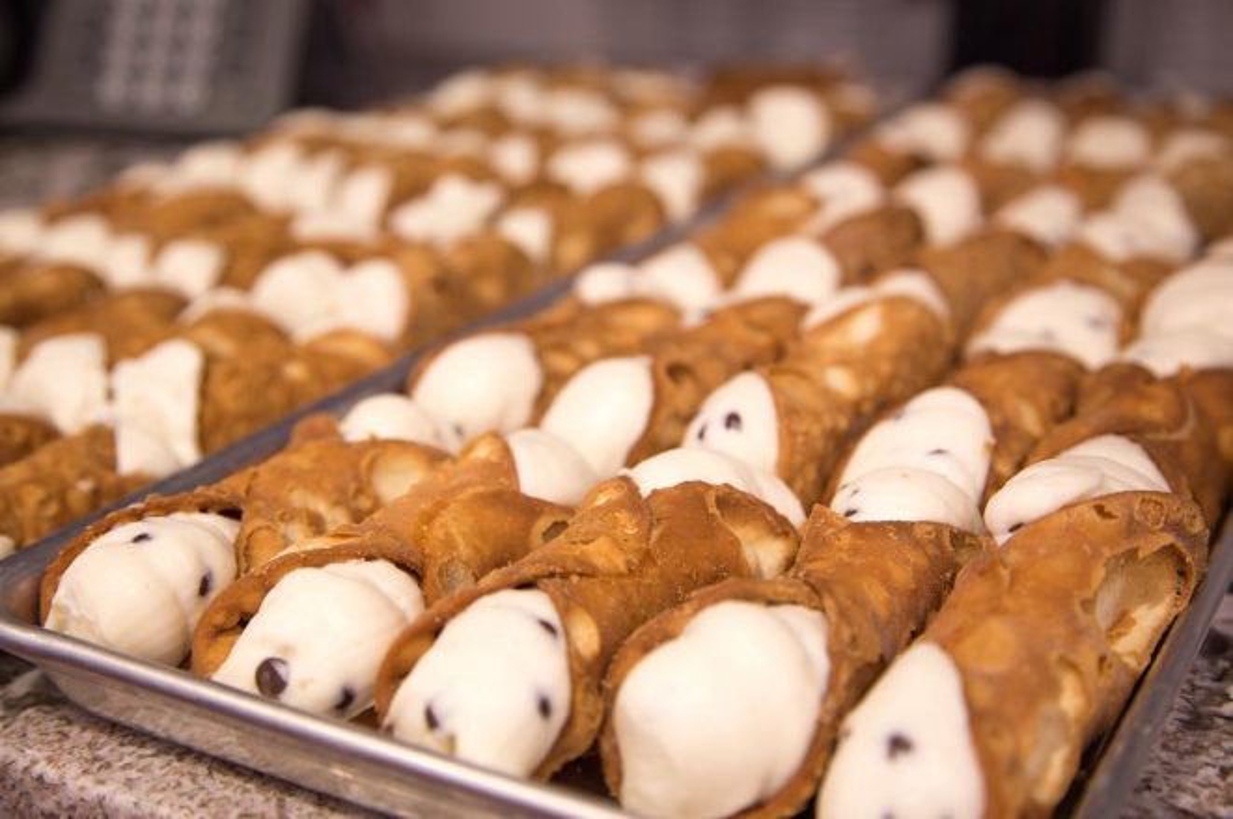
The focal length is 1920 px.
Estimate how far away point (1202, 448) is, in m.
0.51
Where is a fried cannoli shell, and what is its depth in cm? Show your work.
Location: (612, 583)
Edge pixels: (381, 713), (758, 500)
Span in the image = √((758 - 381)² + (713 - 500)²) = 433 px
True span ≈ 10.0 cm
Distance = focal length · true span / span in the image = 1920 · 10.0 / 433 = 44.3 cm
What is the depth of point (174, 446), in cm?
57.5
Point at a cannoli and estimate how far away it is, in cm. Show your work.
Location: (568, 618)
Edge pixels: (400, 737), (750, 495)
Span in the image = √((750 - 400)² + (737 - 495)²) = 426 px
True span ≈ 9.4 cm
Distance = focal length · true span / span in the image = 1920 · 9.4 / 426 = 42.4 cm
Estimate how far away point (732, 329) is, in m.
0.59
